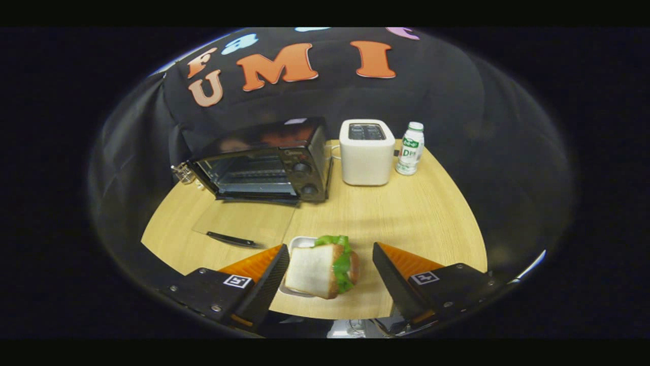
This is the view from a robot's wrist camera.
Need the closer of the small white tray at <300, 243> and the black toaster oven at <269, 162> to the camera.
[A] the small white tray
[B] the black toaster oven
[A]
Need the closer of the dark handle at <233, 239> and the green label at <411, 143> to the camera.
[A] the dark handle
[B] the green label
[A]
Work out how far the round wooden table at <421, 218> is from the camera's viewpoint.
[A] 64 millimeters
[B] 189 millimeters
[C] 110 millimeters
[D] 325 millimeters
[D]
